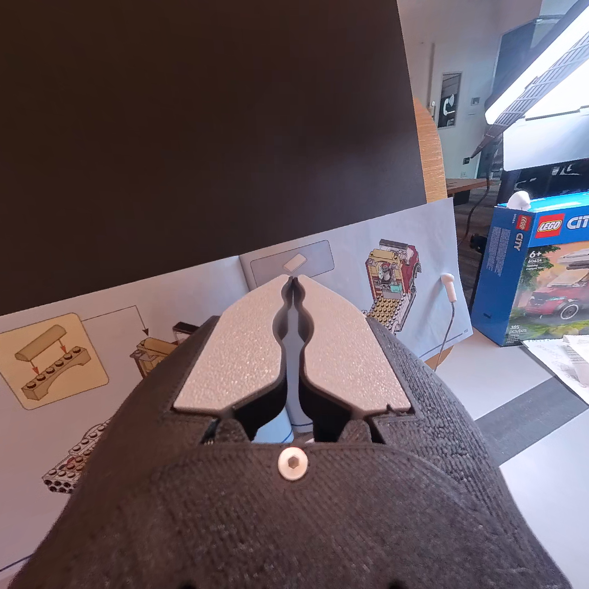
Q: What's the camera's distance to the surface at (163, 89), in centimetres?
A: 12.8 cm from the camera.
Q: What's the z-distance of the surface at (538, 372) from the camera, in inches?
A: Somewhere near 14.5 in.
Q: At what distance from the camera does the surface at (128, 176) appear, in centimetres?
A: Maybe 12.6 cm.
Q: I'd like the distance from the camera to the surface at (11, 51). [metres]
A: The surface at (11, 51) sits about 0.108 m away.
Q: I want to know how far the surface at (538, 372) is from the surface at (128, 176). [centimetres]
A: The distance is about 53.8 cm.
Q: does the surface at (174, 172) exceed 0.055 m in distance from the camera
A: yep
